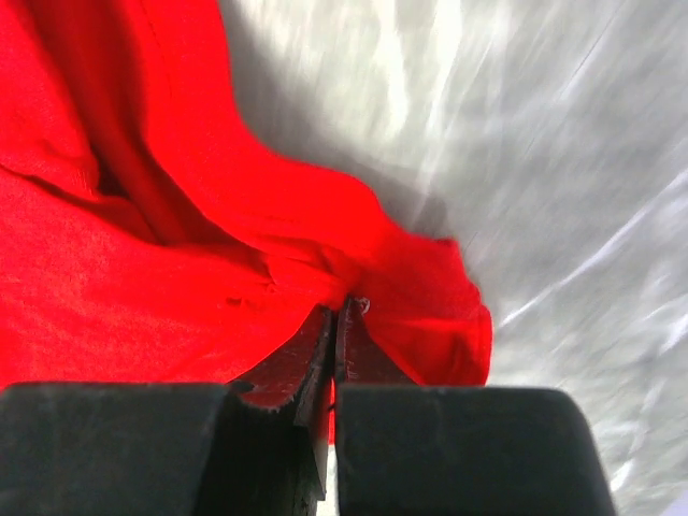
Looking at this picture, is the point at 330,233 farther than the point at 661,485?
No

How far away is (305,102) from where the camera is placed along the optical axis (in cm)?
11.3

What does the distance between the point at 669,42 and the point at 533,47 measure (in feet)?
0.106

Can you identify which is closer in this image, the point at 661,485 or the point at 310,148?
the point at 310,148

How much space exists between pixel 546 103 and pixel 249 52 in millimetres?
78

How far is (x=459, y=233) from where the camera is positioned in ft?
0.443

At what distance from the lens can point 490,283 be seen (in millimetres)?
146

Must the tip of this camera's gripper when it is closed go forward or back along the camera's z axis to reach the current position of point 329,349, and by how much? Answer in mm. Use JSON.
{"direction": "back", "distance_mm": 46}

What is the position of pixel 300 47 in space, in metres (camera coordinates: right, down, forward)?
(-0.013, -0.052, 0.105)

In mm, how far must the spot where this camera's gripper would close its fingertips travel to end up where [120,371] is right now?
89

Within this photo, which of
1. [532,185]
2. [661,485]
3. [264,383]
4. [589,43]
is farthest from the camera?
[661,485]

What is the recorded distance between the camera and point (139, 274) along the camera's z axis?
0.134 meters

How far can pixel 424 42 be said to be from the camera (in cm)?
10.4

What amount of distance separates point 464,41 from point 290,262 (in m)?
0.078

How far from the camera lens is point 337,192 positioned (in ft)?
0.400

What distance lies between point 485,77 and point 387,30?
0.028 m

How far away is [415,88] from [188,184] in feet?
0.223

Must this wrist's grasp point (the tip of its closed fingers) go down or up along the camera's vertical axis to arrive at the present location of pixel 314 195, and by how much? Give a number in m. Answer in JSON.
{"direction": "up", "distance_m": 0.036}

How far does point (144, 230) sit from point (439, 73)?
0.320 ft

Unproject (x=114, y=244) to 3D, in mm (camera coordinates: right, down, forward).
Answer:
(-73, -3, 128)

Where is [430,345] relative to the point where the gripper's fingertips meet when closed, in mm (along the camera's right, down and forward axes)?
(33, 14, 2)

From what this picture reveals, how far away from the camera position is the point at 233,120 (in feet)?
0.366

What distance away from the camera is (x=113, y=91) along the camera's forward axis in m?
0.111

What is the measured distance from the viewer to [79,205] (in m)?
0.124

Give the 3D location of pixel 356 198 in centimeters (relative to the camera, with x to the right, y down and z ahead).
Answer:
(0.1, -1.7, 12.2)

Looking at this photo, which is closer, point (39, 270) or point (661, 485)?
point (39, 270)

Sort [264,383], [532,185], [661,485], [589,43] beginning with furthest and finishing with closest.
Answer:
1. [661,485]
2. [532,185]
3. [589,43]
4. [264,383]
